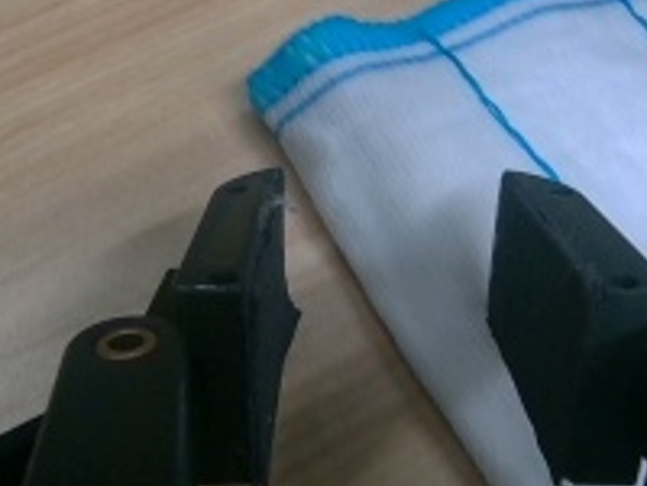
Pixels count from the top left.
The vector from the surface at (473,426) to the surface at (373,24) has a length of 6.8 centimeters.
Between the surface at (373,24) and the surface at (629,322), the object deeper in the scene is the surface at (373,24).
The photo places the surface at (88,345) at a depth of 6.9 centimeters.
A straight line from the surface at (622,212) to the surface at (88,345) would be 8.4 centimeters long.
